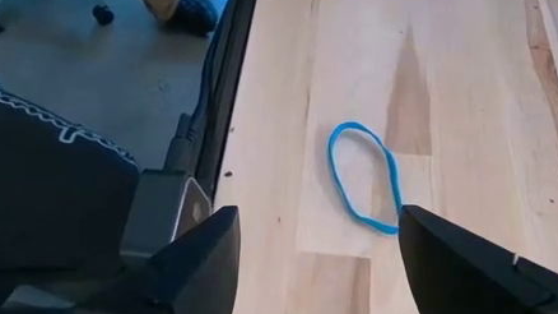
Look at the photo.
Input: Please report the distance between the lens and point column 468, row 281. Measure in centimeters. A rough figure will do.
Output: 7 centimeters
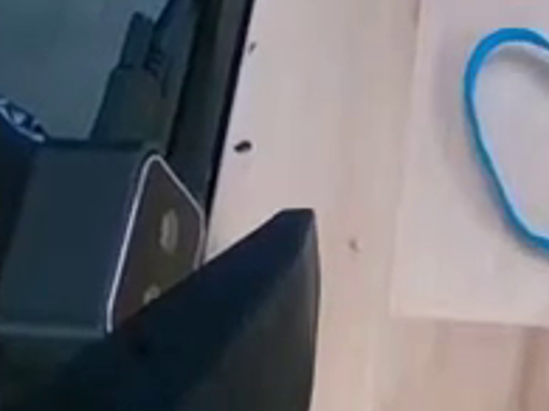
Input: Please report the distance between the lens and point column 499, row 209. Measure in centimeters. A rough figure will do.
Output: 25 centimeters
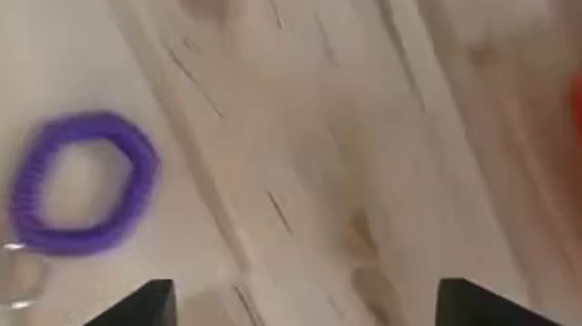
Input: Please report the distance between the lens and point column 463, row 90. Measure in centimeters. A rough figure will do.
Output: 23 centimeters
